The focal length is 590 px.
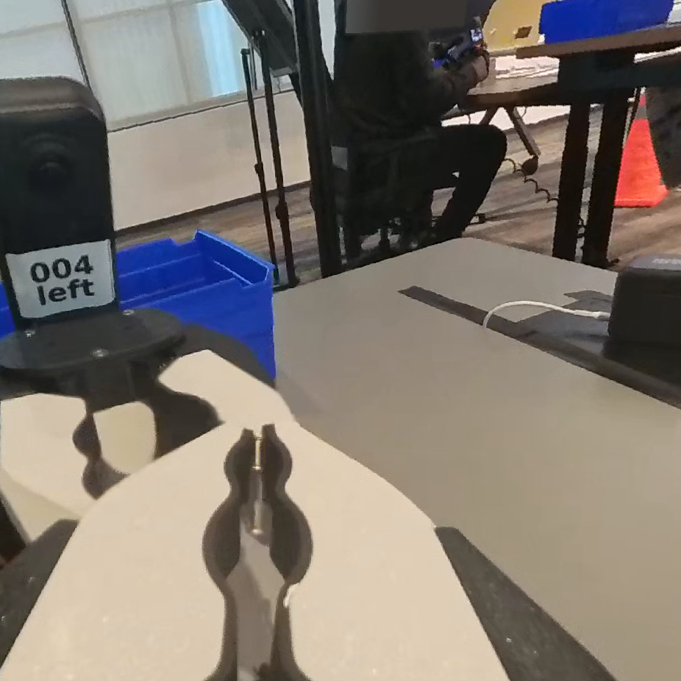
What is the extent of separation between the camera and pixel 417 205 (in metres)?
2.761

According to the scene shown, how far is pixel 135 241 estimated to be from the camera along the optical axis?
4.738 meters

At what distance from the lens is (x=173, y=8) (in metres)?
4.830

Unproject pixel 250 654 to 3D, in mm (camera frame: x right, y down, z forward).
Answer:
(-45, 157, 267)

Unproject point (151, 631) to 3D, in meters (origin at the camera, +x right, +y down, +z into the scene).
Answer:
(-0.024, 0.037, 0.067)

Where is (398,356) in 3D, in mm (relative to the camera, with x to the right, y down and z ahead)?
(49, 21, 567)

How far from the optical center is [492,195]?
446.4 centimetres

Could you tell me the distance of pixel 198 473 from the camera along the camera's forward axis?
0.101 metres

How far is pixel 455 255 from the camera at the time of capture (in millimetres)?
821

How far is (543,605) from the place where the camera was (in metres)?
0.286

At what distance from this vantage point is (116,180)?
473.9 cm

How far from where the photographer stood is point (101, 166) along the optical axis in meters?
0.216
